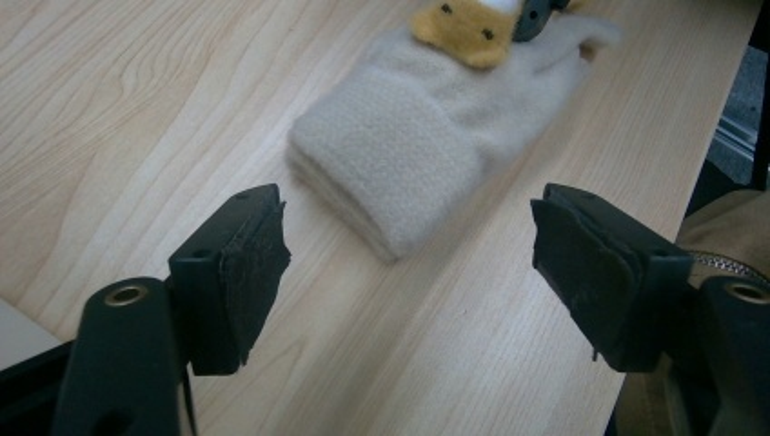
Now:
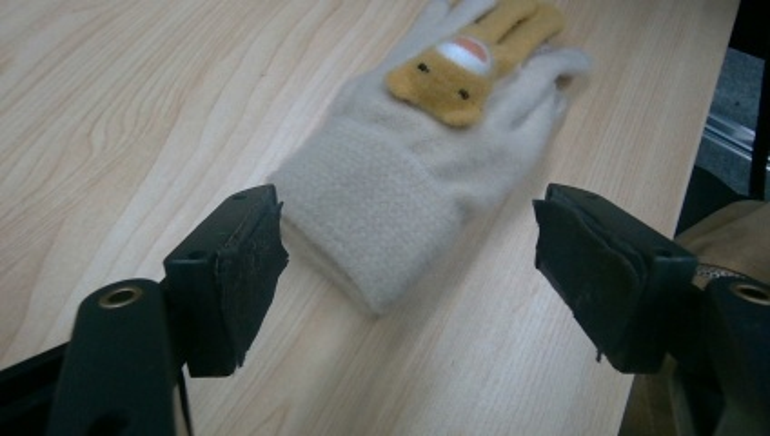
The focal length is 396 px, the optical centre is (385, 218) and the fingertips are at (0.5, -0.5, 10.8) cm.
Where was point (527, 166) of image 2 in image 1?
[549, 115]
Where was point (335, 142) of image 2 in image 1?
[360, 87]
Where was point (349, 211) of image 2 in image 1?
[371, 152]
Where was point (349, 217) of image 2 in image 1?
[371, 157]
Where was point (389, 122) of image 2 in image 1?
[413, 68]
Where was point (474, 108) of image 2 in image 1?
[499, 48]
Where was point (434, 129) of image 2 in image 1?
[457, 74]
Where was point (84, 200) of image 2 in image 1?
[114, 138]
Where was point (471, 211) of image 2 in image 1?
[491, 159]
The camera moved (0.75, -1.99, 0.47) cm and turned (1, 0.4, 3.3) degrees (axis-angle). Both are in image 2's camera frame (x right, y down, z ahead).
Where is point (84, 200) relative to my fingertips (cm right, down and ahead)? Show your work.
In image 1: (114, 138)
Lens distortion: small
With the camera's turn undone = (114, 138) rotated by (-1, -0.4, -3.3) degrees = (107, 161)
Parallax in y = 161 - 200 = -39 px
Pixels from centre = 161 - 218 = -57 px
Depth = (focal length * move down - pixels from centre * move ahead) / parallax = (396 * (-1.99) - (-57) * 0.47) / (-39) = (-788.04 - (-26.79)) / (-39) = -761.25 / (-39) = 19.5 cm
Right of the camera ~ -15.0 cm
Down from the camera ~ -0.9 cm
Offset = (right, down, depth) - fingertips = (-15.0, -0.9, 19.5) - (0.5, -0.5, 10.8) = (-15.5, -0.4, 8.7) cm
Between the fingers? no
